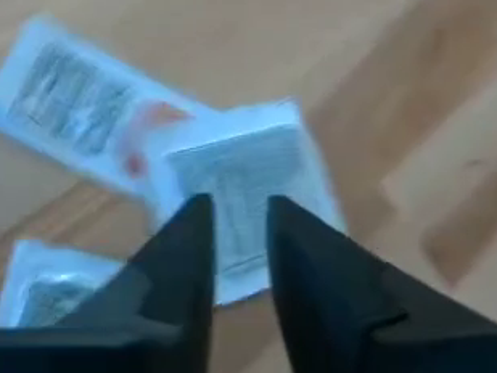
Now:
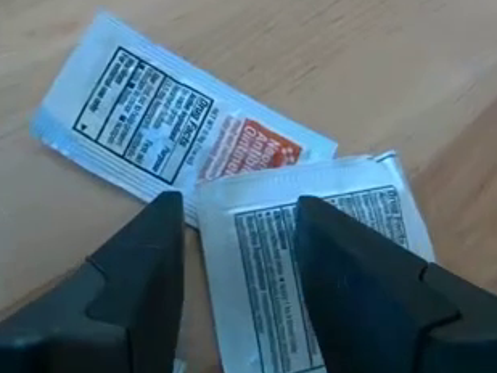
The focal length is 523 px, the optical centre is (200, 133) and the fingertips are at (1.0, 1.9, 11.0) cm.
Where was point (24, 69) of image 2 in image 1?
out of view
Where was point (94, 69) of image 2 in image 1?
[29, 65]
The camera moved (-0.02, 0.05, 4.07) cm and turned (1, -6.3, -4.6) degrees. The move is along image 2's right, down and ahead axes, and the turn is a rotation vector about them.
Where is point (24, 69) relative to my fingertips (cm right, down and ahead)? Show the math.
In image 1: out of view, so can't triangulate
Estimated depth ~ 10.6 cm
Right of the camera = (x - centre x) * depth / focal length = (24 - 200) * 10.6 / 523 = -3.6 cm
Down from the camera = (y - centre y) * depth / focal length = (69 - 133) * 10.6 / 523 = -1.3 cm
From the fingertips = (right, down, depth) - fingertips = (-3.6, -1.3, 10.6) - (1.0, 1.9, 11.0) = (-4.6, -3.2, -0.4) cm
Between the fingers? no
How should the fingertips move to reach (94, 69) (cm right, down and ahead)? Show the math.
In image 1: (29, 65)
Lens distortion: small
Corrected for the turn = (29, 65) rotated by (-1, 6.3, 4.6) degrees = (96, 65)
Disparity in y = 65 - 69 = -4 px, too small to triangulate
Estimated depth ~ 11.1 cm
Right of the camera = (x - centre x) * depth / focal length = (94 - 200) * 11.1 / 523 = -2.2 cm
Down from the camera = (y - centre y) * depth / focal length = (69 - 133) * 11.1 / 523 = -1.4 cm
From the fingertips = (right, down, depth) - fingertips = (-2.2, -1.4, 11.1) - (1.0, 1.9, 11.0) = (-3.2, -3.3, 0.1) cm
Between the fingers? no
